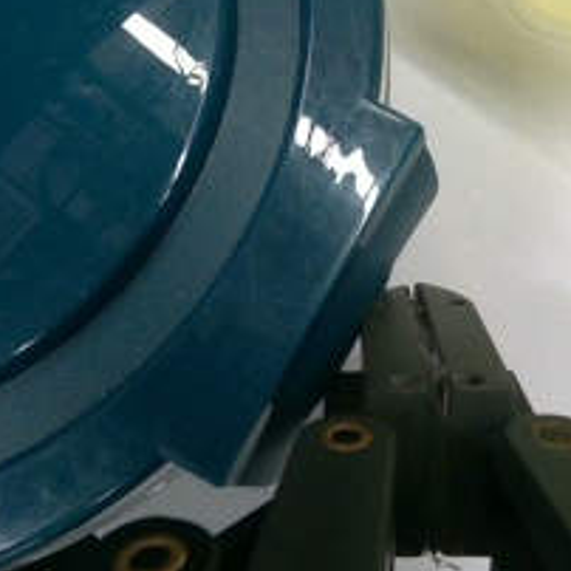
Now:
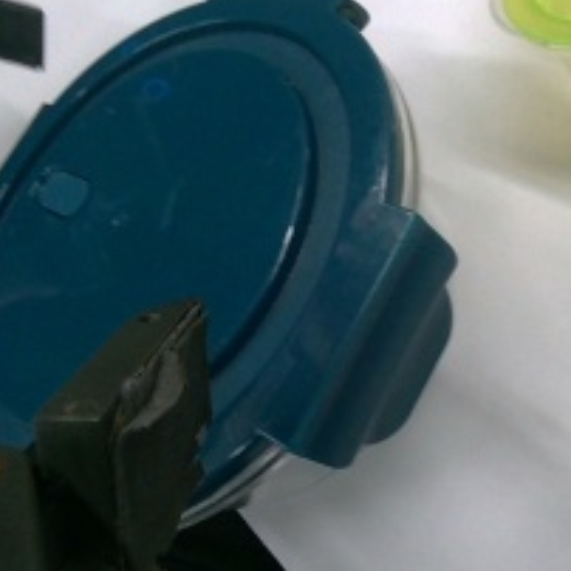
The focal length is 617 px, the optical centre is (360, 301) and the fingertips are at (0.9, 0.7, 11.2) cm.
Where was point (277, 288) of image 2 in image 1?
[169, 218]
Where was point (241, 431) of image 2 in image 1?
[127, 450]
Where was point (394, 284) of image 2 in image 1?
[373, 229]
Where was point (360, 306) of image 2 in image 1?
[331, 266]
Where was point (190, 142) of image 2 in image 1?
out of view
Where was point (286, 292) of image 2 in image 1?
[189, 227]
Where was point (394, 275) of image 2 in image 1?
[376, 218]
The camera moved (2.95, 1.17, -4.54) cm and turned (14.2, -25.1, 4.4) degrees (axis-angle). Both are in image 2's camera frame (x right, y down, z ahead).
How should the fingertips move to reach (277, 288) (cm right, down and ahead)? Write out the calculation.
In image 1: (169, 218)
Lens distortion: small
Corrected for the turn = (169, 218) rotated by (-14.2, 25.1, -4.4) degrees = (447, 378)
Disparity in x = 447 - 277 = 170 px
Pixels from centre = 447 - 360 = 87 px
Depth = (focal length * move right - pixels from centre * move ahead) / disparity = (617 * 2.95 - 87 * (-4.54)) / 170 = (1820.15 - (-394.98)) / 170 = 2215.13 / 170 = 13.0 cm
Right of the camera = (x - centre x) * depth / focal length = (277 - 360) * 13.0 / 617 = -1.7 cm
Down from the camera = (y - centre y) * depth / focal length = (288 - 301) * 13.0 / 617 = -0.3 cm
From the fingertips = (right, down, depth) - fingertips = (-1.7, -0.3, 13.0) - (0.9, 0.7, 11.2) = (-2.6, -1.0, 1.8) cm
Between the fingers? no
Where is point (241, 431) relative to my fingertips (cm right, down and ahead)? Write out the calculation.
In image 1: (127, 450)
Lens distortion: small
Corrected for the turn = (127, 450) rotated by (-14.2, 25.1, -4.4) degrees = (419, 621)
Disparity in y = 621 - 431 = 190 px
Pixels from centre = 621 - 301 = 320 px
Depth = (focal length * move down - pixels from centre * move ahead) / disparity = (617 * 1.17 - 320 * (-4.54)) / 190 = (721.89 - (-1452.8)) / 190 = 2174.69 / 190 = 11.4 cm
Right of the camera = (x - centre x) * depth / focal length = (241 - 360) * 11.4 / 617 = -2.2 cm
Down from the camera = (y - centre y) * depth / focal length = (431 - 301) * 11.4 / 617 = 2.4 cm
From the fingertips = (right, down, depth) - fingertips = (-2.2, 2.4, 11.4) - (0.9, 0.7, 11.2) = (-3.1, 1.7, 0.2) cm
Between the fingers? maybe
